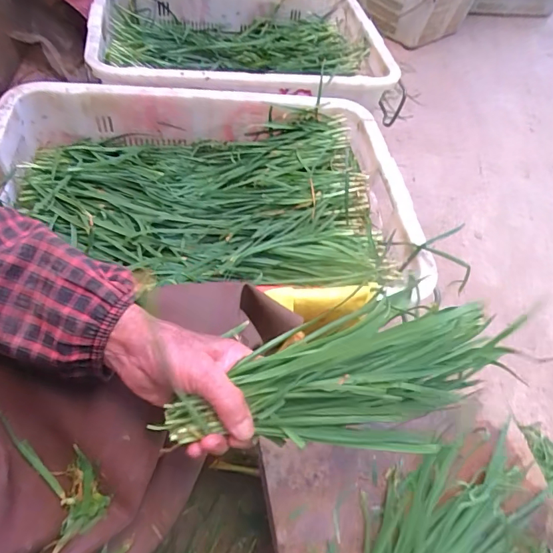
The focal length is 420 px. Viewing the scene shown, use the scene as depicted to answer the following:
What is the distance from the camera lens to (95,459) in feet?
1.375

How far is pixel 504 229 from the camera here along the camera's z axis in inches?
49.01

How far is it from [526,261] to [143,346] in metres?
1.167

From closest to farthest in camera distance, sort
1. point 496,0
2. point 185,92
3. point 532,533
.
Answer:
point 532,533 → point 185,92 → point 496,0

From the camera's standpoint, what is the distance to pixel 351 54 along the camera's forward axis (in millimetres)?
982

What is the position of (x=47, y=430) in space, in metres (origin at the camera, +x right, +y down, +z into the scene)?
(-0.225, 0.151, 0.419)

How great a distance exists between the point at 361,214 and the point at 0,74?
3.615 ft

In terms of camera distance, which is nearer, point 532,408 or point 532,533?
point 532,533

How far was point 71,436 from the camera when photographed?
418 mm

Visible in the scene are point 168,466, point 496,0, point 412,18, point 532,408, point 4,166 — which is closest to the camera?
point 168,466

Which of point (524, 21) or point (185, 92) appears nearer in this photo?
point (185, 92)

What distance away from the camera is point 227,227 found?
71.7cm

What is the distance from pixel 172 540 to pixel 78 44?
1.289 meters

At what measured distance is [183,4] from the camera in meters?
1.048

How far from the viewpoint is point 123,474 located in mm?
423

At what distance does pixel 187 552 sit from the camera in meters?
0.688

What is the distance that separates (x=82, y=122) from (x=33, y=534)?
0.675m

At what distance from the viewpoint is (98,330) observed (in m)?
0.346

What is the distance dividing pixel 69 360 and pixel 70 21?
119.5 centimetres

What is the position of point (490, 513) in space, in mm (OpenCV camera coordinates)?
(247, 273, 509)

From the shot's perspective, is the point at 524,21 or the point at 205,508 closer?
the point at 205,508

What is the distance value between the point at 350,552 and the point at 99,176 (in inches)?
26.57

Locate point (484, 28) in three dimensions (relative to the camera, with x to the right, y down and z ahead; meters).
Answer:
(0.979, -1.170, 1.945)
